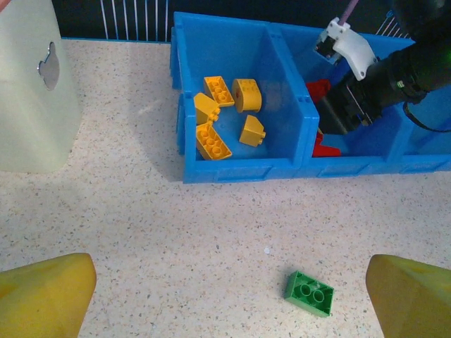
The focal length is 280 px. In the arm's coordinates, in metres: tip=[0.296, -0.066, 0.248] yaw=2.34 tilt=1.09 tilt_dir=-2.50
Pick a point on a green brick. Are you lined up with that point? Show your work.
Green brick: at (306, 292)
Going straight down, the gripper lands at: (178, 327)
Error right in the image ≈ 0.141 m
Error up in the image ≈ 0.038 m
Image right, in the arm's axes = (cos(yaw), sin(yaw)) = (cos(2.34), sin(2.34)) = (-0.696, 0.718)
Image up, in the arm's axes = (-sin(yaw), cos(yaw)) = (-0.718, -0.696)
Move = error right * image right + error up * image up = 0.141 * (-0.696, 0.718) + 0.038 * (-0.718, -0.696) = (-0.125, 0.075) m
New position = tip + move = (0.296, -0.066) + (-0.125, 0.075) = (0.171, 0.009) m
Distance to move = sqrt((-0.125)^2 + 0.075^2) = 0.146 m
Lined up (within 0.02 m)? 0.146 >= 0.02, so no
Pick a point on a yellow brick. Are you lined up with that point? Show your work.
Yellow brick: at (252, 134)
Going straight down, the gripper lands at: (178, 327)
Error right in the image ≈ 0.081 m
Error up in the image ≈ 0.250 m
Image right, in the arm's axes = (cos(yaw), sin(yaw)) = (cos(2.34), sin(2.34)) = (-0.696, 0.718)
Image up, in the arm's axes = (-sin(yaw), cos(yaw)) = (-0.718, -0.696)
Move = error right * image right + error up * image up = 0.081 * (-0.696, 0.718) + 0.250 * (-0.718, -0.696) = (-0.236, -0.116) m
New position = tip + move = (0.296, -0.066) + (-0.236, -0.116) = (0.060, -0.182) m
Distance to move = sqrt((-0.236)^2 + (-0.116)^2) = 0.263 m
Lined up (within 0.02 m)? 0.263 >= 0.02, so no
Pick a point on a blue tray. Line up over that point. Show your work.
Blue tray: at (270, 53)
Going straight down, the gripper lands at: (178, 327)
Error right in the image ≈ 0.091 m
Error up in the image ≈ 0.349 m
Image right, in the arm's axes = (cos(yaw), sin(yaw)) = (cos(2.34), sin(2.34)) = (-0.696, 0.718)
Image up, in the arm's axes = (-sin(yaw), cos(yaw)) = (-0.718, -0.696)
Move = error right * image right + error up * image up = 0.091 * (-0.696, 0.718) + 0.349 * (-0.718, -0.696) = (-0.314, -0.178) m
New position = tip + move = (0.296, -0.066) + (-0.314, -0.178) = (-0.018, -0.244) m
Distance to move = sqrt((-0.314)^2 + (-0.178)^2) = 0.361 m
Lined up before moving (within 0.02 m)? 0.361 >= 0.02, so no
